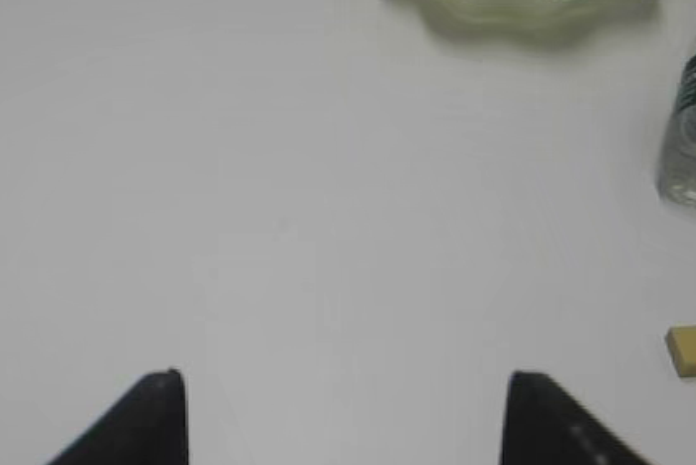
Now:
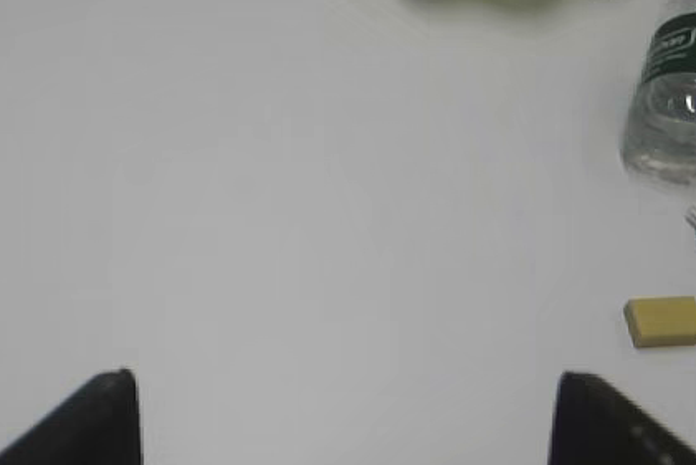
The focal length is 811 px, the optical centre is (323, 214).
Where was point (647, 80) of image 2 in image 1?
[679, 110]
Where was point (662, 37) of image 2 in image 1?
[692, 68]
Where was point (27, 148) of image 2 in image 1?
[66, 181]
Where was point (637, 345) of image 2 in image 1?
[681, 373]
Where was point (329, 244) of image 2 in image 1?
[363, 272]
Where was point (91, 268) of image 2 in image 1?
[128, 297]
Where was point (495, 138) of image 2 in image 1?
[527, 169]
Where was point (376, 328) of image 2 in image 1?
[411, 355]
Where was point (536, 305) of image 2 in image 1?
[574, 333]
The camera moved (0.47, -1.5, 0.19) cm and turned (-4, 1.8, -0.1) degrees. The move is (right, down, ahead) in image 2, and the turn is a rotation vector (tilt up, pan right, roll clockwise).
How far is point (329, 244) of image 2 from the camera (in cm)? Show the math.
Same point in image 1: (363, 272)
Lens distortion: small
Without the rotation = (363, 272) rotated by (4, -1.8, 0.1) degrees = (337, 215)
Shift in y = 215 - 244 = -29 px
Pixels from centre = 215 - 214 = 1 px
Depth = (focal length * move down - pixels from centre * move ahead) / shift = (811 * (-1.5) - 1 * 0.19) / (-29) = (-1216.5 - 0.19) / (-29) = -1216.69 / (-29) = 42.0 cm
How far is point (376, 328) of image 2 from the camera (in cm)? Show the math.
Same point in image 1: (411, 355)
Lens distortion: small
Without the rotation = (411, 355) rotated by (4, -1.8, 0.1) degrees = (384, 297)
Shift in y = 297 - 328 = -31 px
Pixels from centre = 297 - 214 = 83 px
Depth = (focal length * move down - pixels from centre * move ahead) / shift = (811 * (-1.5) - 83 * 0.19) / (-31) = (-1216.5 - 15.77) / (-31) = -1232.27 / (-31) = 39.8 cm
